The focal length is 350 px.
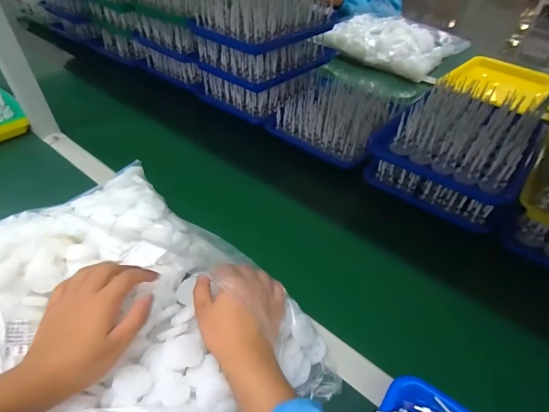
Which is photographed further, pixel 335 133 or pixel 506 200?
pixel 335 133

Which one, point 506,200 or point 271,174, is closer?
point 506,200

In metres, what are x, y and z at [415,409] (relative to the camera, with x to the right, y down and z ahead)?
(0.161, 0.231, 0.386)

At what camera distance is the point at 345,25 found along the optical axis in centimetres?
118.0

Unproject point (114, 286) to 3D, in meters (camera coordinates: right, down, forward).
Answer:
(-0.174, 0.088, 0.382)

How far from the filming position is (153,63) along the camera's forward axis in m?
1.016

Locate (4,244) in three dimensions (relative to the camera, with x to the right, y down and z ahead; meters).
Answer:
(-0.340, 0.049, 0.444)

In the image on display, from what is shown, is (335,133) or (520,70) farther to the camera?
(520,70)

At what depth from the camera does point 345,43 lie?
1.144 meters

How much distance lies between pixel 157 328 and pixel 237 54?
611 mm

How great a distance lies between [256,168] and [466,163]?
1.487ft

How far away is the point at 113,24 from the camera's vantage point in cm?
105.3

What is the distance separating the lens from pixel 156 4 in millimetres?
899

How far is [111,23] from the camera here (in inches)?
41.50

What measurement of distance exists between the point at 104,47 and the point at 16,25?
866 millimetres

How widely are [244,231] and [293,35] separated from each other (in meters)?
0.470

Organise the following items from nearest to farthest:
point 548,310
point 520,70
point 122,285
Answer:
point 122,285
point 548,310
point 520,70

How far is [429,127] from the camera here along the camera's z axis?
0.586m

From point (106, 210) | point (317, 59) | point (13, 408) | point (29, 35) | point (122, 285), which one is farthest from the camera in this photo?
point (29, 35)

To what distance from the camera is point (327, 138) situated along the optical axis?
73.1 cm

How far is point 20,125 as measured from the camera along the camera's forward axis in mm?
777

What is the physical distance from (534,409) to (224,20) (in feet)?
3.756

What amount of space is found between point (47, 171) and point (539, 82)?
4.276 feet
